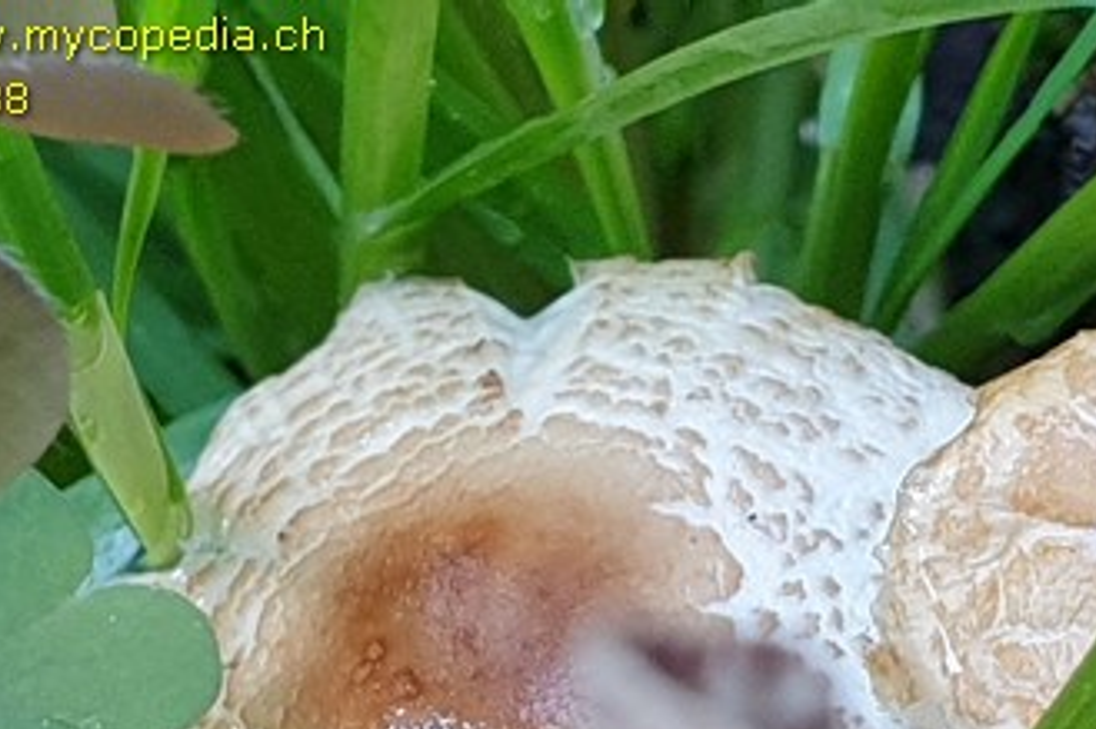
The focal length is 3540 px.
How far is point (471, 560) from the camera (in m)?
0.203
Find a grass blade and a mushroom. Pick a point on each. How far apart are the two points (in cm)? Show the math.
Grass blade: pixel (987, 171), depth ≈ 23.8 cm
Mushroom: pixel (474, 714), depth ≈ 20.0 cm
Offset across the image ≈ 4.8 cm
Depth offset = 23.8 − 20.0 = 3.8 cm
Total distance = √(offset across the image² + depth offset²) = √(4.8² + 3.8²) = 6.1 cm
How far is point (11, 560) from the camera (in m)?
0.201
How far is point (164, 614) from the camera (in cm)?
19.8
